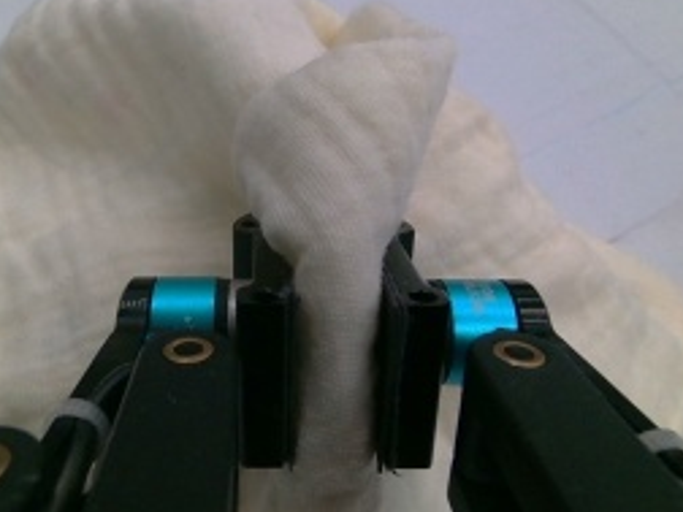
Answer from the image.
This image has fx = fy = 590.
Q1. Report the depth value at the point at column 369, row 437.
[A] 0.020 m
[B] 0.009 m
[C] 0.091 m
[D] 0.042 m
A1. [C]

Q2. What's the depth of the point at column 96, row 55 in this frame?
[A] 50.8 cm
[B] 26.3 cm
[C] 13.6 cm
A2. [C]

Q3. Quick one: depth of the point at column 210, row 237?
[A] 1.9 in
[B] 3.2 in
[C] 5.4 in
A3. [C]

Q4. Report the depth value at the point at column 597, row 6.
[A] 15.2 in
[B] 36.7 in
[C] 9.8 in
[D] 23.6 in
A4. [C]

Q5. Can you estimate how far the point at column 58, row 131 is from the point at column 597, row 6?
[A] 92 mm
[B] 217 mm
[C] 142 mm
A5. [B]

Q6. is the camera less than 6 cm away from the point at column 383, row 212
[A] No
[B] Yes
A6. [A]

